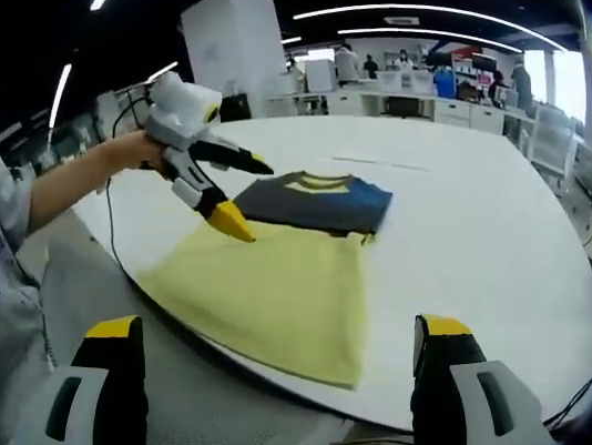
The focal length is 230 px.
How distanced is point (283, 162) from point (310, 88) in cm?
213.7

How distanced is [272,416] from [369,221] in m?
0.320

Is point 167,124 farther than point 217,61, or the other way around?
point 217,61

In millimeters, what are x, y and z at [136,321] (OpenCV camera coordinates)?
(-74, 48, 85)

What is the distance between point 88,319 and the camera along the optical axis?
0.273 metres

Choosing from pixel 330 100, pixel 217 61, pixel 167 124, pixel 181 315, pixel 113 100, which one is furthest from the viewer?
pixel 113 100

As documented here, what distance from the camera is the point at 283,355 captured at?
22.9 centimetres

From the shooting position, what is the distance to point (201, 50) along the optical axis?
8.141ft

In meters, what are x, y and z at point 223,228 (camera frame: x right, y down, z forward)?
(-0.070, 0.006, 0.219)

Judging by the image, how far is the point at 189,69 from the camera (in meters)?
2.753

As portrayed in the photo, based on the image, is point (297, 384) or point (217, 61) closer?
point (297, 384)

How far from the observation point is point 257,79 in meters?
2.639

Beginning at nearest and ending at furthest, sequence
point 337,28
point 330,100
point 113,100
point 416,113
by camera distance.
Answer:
1. point 330,100
2. point 416,113
3. point 113,100
4. point 337,28

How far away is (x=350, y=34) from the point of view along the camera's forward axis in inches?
192.24

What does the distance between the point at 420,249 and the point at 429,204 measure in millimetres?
139

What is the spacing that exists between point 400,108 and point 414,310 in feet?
10.948

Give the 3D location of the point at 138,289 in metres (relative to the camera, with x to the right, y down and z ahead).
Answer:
(-0.279, 0.122, 0.338)

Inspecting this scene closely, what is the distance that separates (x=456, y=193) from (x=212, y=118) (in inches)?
19.63

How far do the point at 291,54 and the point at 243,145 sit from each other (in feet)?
18.980

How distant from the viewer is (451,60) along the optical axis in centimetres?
362.5

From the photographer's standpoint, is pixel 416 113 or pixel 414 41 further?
pixel 414 41

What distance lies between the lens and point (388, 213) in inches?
16.32

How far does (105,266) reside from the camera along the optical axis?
0.390 m
